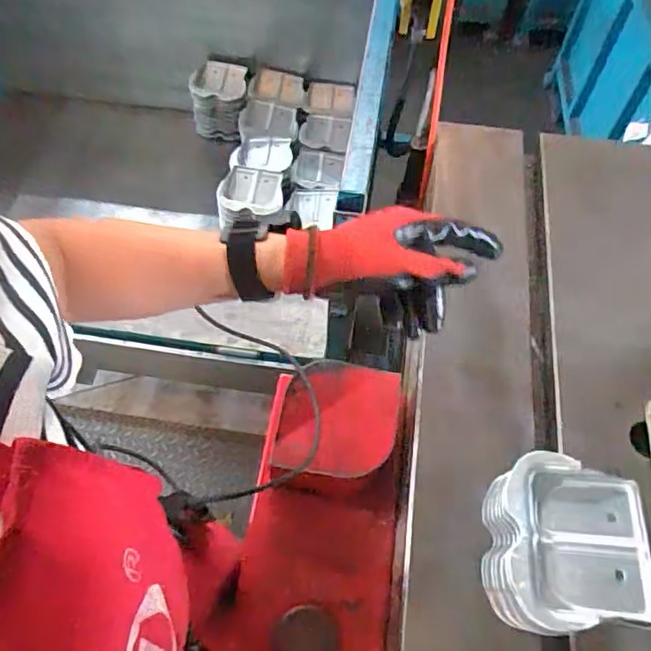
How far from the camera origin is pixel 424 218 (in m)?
0.418

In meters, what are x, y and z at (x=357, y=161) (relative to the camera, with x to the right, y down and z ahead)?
(0.042, -0.218, 0.749)

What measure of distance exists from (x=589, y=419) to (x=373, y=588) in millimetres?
282

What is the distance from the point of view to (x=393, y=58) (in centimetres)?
83.9

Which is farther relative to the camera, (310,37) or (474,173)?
(310,37)

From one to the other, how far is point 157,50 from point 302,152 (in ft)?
1.418

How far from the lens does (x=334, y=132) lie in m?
1.161

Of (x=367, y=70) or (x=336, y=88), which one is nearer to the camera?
(x=367, y=70)

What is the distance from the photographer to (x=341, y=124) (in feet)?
3.856

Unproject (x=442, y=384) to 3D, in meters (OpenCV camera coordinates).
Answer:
(0.125, 0.063, 0.603)

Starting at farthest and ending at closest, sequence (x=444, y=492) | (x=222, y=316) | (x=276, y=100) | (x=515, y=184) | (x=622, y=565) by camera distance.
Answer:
(x=276, y=100)
(x=222, y=316)
(x=515, y=184)
(x=444, y=492)
(x=622, y=565)

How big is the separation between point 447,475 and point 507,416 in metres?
0.086

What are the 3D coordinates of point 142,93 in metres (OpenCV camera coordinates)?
(-0.446, -0.563, 1.357)

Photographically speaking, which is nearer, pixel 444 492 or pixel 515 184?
pixel 444 492

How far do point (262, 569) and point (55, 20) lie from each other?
3.993 feet

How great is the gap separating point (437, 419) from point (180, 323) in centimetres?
59.6

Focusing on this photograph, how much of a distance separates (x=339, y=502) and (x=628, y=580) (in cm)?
28.5

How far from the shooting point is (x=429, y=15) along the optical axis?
74.7 cm

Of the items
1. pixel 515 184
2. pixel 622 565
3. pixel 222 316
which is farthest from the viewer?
pixel 222 316

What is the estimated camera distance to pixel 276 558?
0.588 m

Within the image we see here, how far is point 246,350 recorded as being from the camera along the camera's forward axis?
1.034 metres

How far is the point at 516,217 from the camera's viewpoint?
2.196ft

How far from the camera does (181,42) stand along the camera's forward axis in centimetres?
121.3
